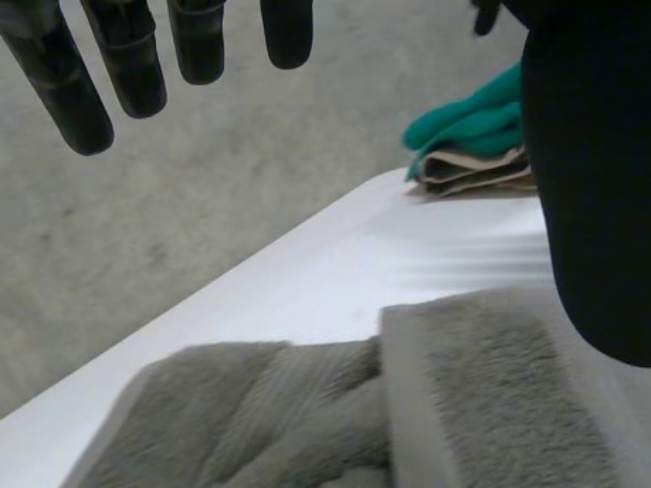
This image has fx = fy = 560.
How far does the spot at 301,131 lie from the point of view of this shot (cm)?
=> About 88.8 centimetres
Depth reading at the spot at 195,186 (cm)?
=> About 75.8 centimetres
Let me know the depth of the spot at 82,420. (Unit: cm)
=> About 48.6 centimetres
